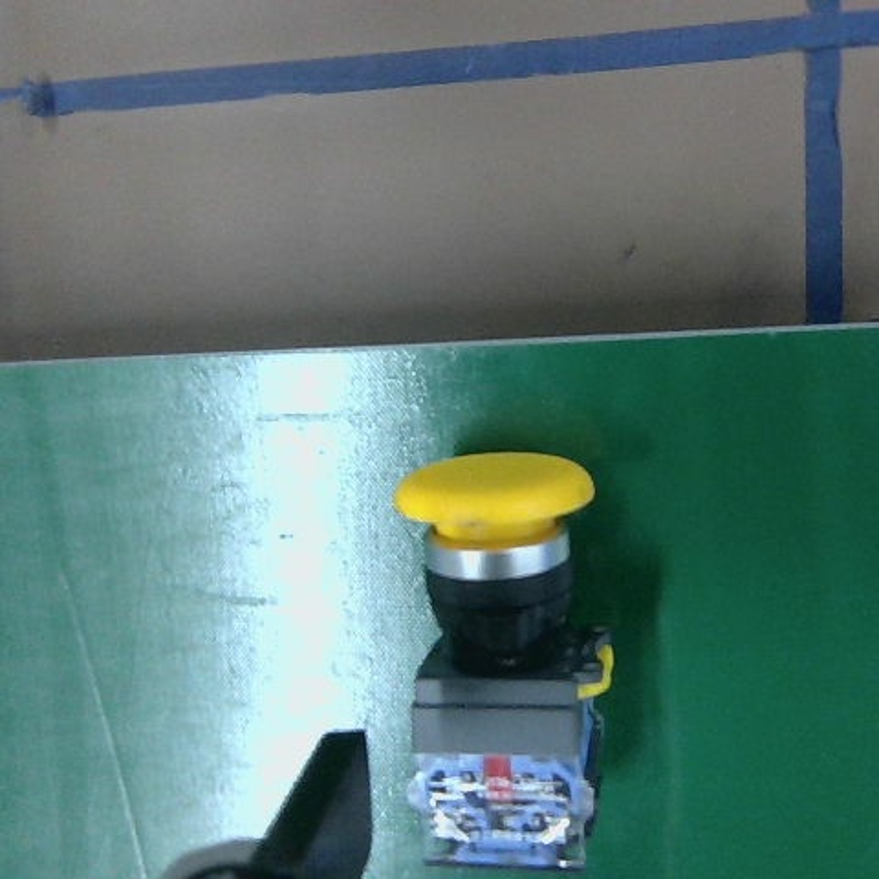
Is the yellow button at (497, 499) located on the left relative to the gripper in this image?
yes

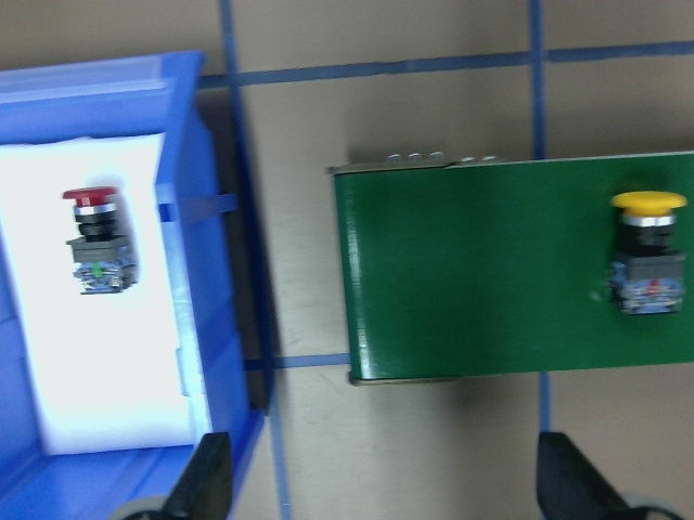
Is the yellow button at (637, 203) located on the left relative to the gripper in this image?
no

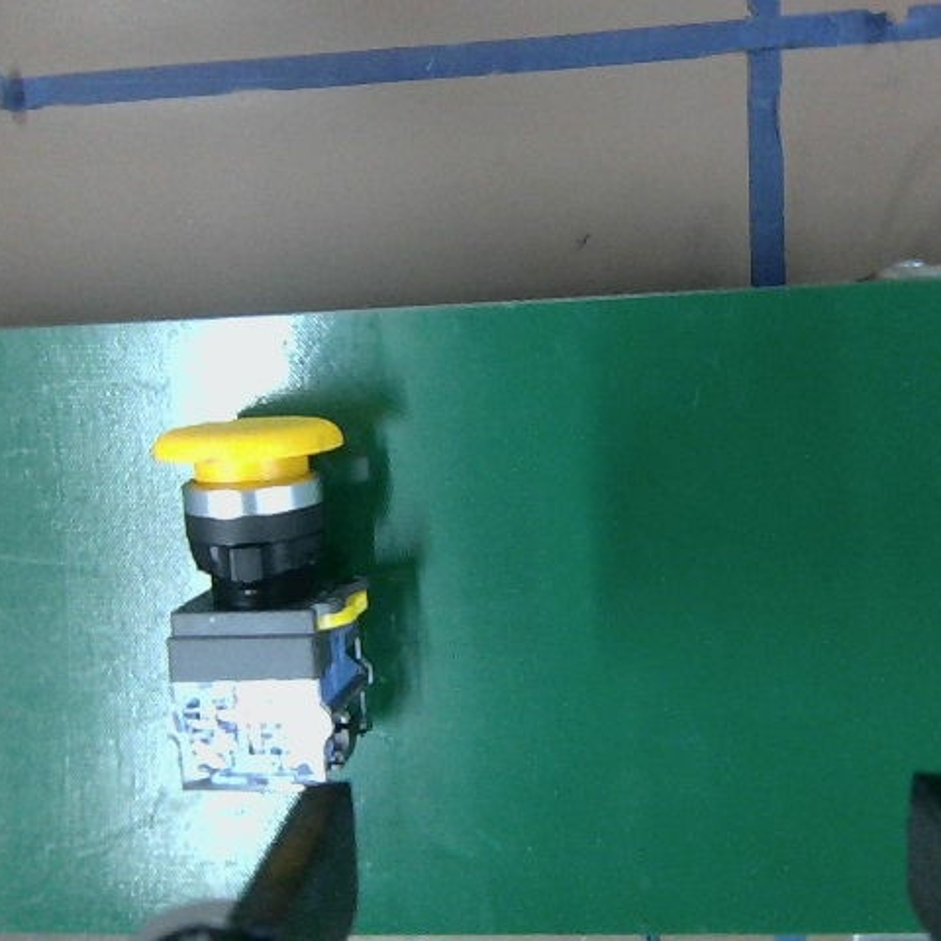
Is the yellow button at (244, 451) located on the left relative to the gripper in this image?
yes

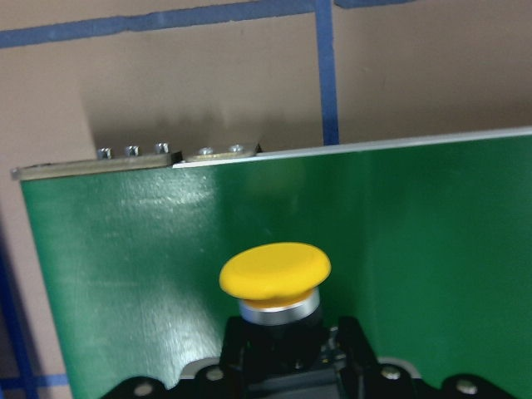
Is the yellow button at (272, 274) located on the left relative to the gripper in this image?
yes

